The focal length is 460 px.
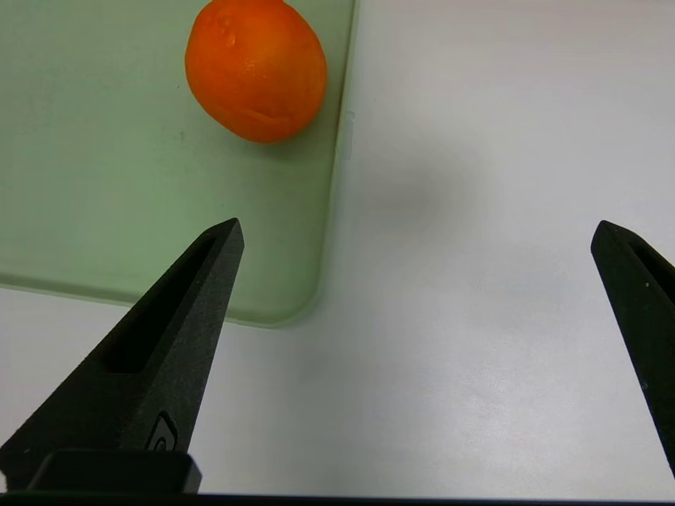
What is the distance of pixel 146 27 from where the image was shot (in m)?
0.316

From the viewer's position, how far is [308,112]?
258mm

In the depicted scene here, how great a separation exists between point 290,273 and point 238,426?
104 mm

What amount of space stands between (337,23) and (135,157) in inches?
6.25

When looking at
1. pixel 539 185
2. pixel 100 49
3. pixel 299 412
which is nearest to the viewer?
pixel 539 185

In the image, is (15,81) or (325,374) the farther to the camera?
(15,81)

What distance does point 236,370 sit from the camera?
29.9 centimetres

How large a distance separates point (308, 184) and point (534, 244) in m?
0.145

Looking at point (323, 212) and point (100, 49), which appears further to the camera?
point (100, 49)

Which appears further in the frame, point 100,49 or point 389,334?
point 100,49

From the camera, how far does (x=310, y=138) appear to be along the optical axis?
0.964 feet

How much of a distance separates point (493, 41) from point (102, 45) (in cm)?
25.9

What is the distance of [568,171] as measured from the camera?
0.873 ft

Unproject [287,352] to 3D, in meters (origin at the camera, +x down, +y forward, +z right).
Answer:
(0.063, 0.294, -0.031)

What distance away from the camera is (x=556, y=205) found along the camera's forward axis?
0.875ft

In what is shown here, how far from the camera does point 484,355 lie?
0.890ft

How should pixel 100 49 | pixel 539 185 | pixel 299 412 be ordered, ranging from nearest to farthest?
pixel 539 185, pixel 299 412, pixel 100 49

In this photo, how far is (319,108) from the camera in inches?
11.54

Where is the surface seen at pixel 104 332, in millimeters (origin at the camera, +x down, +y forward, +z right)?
(53, 317, -155)

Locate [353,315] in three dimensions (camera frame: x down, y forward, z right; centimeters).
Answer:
(4.0, 28.7, 1.0)

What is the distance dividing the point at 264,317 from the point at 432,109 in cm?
16.9

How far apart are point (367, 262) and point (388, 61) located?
0.422ft

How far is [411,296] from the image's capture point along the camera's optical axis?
281 mm
